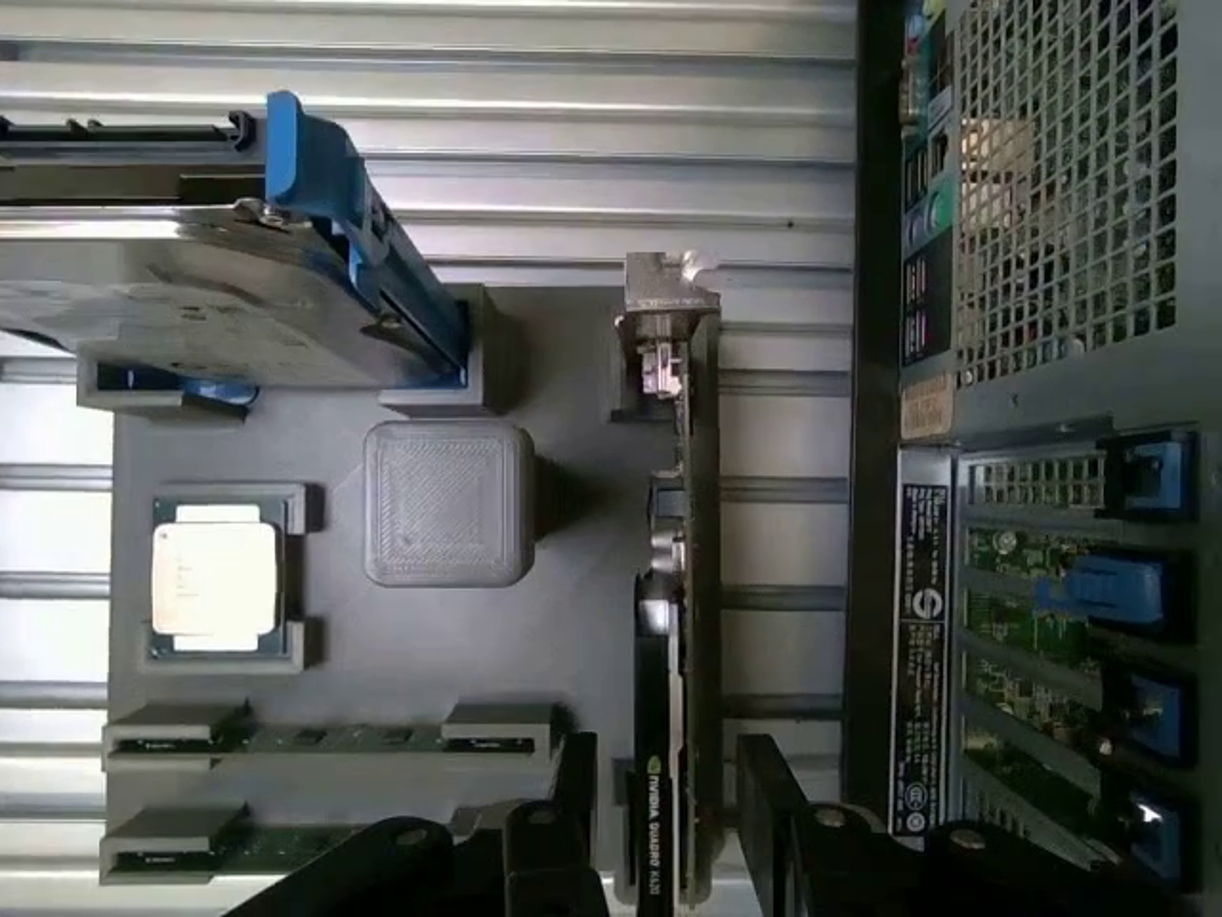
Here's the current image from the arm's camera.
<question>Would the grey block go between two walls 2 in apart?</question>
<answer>Yes</answer>
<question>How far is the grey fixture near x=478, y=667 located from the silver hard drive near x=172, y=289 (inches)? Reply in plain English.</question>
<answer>I get 6.3 in.</answer>
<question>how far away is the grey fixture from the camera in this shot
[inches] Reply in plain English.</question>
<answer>10.3 in.</answer>
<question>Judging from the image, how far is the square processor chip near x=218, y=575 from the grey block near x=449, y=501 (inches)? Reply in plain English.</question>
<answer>About 6.4 in.</answer>
